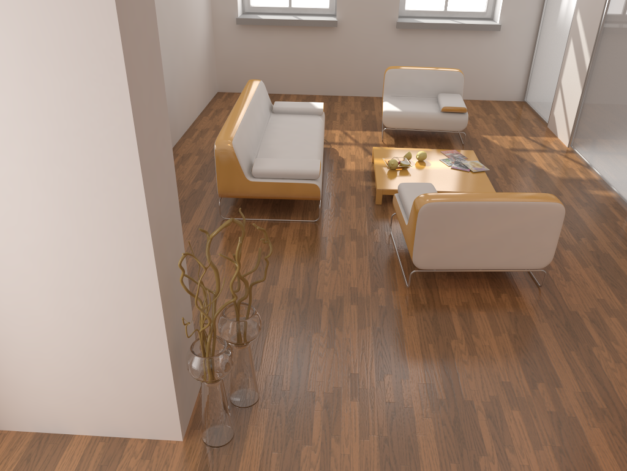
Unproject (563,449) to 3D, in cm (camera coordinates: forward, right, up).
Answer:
(250, 115, -99)

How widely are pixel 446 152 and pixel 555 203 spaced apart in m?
2.17

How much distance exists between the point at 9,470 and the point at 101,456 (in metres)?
0.38

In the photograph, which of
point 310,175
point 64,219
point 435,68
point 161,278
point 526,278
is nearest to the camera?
point 64,219

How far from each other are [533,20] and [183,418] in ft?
22.0

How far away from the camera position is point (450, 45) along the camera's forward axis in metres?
7.23

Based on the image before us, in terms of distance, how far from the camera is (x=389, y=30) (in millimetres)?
7181

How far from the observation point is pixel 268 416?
8.67 feet

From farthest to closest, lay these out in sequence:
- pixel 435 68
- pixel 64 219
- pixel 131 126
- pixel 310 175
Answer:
pixel 435 68 → pixel 310 175 → pixel 64 219 → pixel 131 126

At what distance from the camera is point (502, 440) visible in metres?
2.54

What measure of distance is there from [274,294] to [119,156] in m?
1.86

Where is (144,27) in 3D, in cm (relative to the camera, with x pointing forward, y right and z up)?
(181, -57, 69)

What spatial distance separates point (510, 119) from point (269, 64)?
3.28 metres

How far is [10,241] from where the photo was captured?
2.02 meters

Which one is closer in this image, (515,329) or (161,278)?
(161,278)

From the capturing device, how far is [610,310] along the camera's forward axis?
3.43m

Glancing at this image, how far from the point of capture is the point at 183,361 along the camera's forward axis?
2.47 meters

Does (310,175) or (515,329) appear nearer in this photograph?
(515,329)

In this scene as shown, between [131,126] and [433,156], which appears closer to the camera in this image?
[131,126]

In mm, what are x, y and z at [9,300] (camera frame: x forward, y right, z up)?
(2161, -1210, -260)

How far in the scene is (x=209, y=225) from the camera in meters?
4.31

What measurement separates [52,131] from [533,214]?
267 cm

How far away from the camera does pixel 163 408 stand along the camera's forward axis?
7.91 feet
